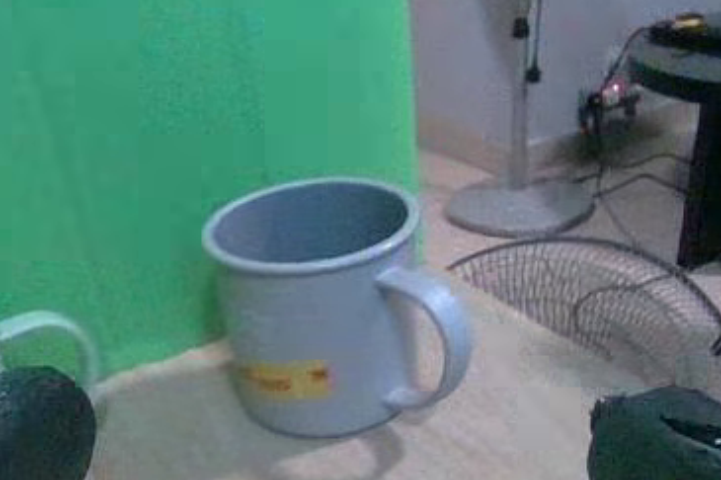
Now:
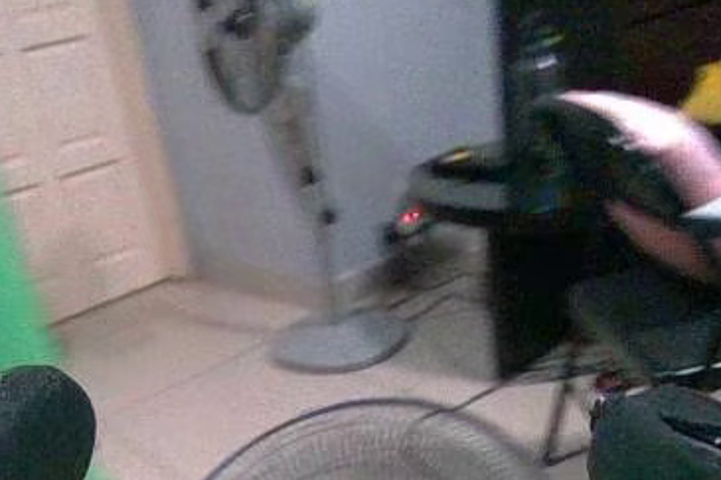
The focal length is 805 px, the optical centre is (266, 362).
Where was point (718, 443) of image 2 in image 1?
on the gripper
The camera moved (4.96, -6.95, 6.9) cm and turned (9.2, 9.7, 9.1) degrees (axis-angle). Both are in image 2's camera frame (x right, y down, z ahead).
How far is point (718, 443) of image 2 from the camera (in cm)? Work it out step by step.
In image 1: it moves with the camera, so can't triangulate
Estimated depth ≈ 7.7 cm
